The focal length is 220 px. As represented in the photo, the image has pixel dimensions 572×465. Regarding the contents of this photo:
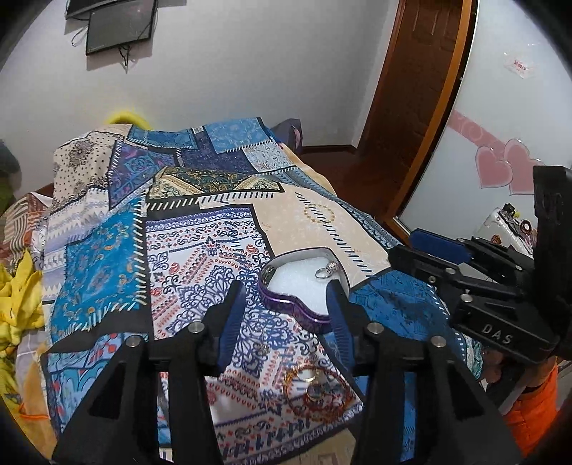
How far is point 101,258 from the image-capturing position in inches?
8.16

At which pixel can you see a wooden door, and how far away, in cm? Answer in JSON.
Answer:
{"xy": [411, 118], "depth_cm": 145.5}

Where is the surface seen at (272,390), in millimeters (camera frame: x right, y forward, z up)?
(-13, 165, -148)

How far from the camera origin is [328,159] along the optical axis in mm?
1989

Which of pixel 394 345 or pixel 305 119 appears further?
pixel 305 119

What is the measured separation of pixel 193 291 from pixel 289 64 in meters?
1.612

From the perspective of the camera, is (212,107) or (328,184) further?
(212,107)

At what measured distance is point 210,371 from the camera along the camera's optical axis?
0.064 metres

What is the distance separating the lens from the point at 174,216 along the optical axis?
11.49 inches

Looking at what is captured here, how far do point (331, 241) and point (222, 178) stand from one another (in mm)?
220

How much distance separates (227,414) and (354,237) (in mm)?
296

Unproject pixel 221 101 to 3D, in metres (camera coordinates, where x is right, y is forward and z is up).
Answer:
(-0.432, 1.224, 0.849)

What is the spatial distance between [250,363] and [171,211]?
23.5cm

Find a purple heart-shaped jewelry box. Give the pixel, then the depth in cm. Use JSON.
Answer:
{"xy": [304, 315], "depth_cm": 20.8}

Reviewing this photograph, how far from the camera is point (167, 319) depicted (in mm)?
194

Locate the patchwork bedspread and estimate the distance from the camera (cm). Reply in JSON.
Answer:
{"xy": [200, 233], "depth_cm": 29.0}

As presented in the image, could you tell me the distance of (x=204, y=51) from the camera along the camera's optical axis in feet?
3.004

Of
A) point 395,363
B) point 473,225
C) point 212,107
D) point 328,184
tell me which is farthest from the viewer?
point 212,107

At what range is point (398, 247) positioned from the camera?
14.0 centimetres

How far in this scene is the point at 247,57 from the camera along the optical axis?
3.521 feet
